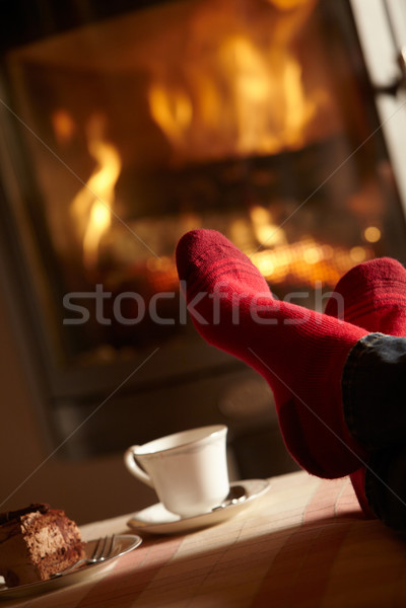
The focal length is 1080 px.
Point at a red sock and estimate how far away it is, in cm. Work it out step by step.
Location: (274, 348)
Edge pixels: (189, 232), (357, 467)
Apparent size = sqrt((357 - 189)^2 + (467 - 232)^2) = 289 px
Actual size: about 27.0 cm
Distance = focal length * actual size / apparent size = 1080 * 27.0 / 289 = 100.9 cm
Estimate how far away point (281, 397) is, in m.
1.05
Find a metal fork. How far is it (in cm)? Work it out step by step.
Location: (94, 556)
Edge pixels: (53, 577), (114, 541)
Apparent size = sqrt((114 - 53)^2 + (577 - 541)^2) = 71 px
Actual size: about 6.4 cm
Distance = focal length * actual size / apparent size = 1080 * 6.4 / 71 = 97.4 cm
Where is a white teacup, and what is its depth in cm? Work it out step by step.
Location: (185, 468)
Edge pixels: (124, 461), (227, 473)
Apparent size = sqrt((227 - 124)^2 + (473 - 461)^2) = 104 px
Actual size: about 9.8 cm
Distance = focal length * actual size / apparent size = 1080 * 9.8 / 104 = 101.8 cm
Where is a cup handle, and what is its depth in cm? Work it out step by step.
Location: (135, 466)
Edge pixels: (125, 451), (152, 487)
Apparent size = sqrt((152 - 125)^2 + (487 - 451)^2) = 45 px
Actual size: about 4.6 cm
Distance = focal length * actual size / apparent size = 1080 * 4.6 / 45 = 110.4 cm
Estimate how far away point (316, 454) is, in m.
0.99
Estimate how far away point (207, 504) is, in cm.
101.5
